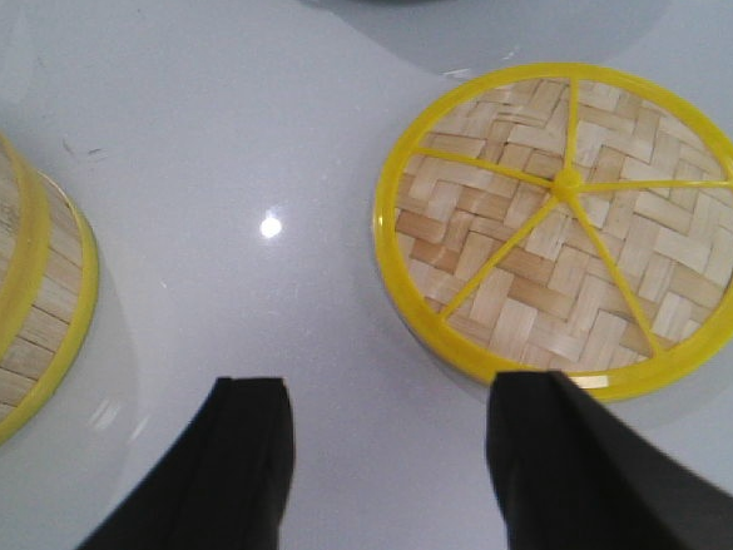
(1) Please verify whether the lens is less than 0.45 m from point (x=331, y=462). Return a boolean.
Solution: True
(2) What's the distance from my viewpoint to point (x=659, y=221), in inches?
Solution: 13.3 in.
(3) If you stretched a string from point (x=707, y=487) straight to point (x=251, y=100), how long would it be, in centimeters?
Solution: 42.4 cm.
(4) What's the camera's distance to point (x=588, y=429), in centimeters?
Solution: 8.7 cm.
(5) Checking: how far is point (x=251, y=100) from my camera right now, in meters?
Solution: 0.449 m.
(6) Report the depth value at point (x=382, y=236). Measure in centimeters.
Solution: 37.1 cm.
